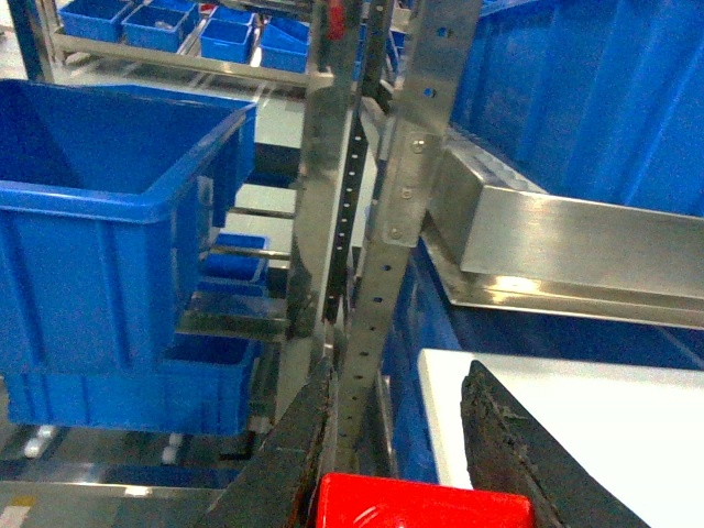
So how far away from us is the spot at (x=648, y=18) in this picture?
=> Estimated at 28.0 centimeters.
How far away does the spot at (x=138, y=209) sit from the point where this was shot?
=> Estimated at 30.5 centimeters.
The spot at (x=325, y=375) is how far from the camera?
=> About 9.1 centimeters from the camera.
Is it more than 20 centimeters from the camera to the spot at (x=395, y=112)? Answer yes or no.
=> yes
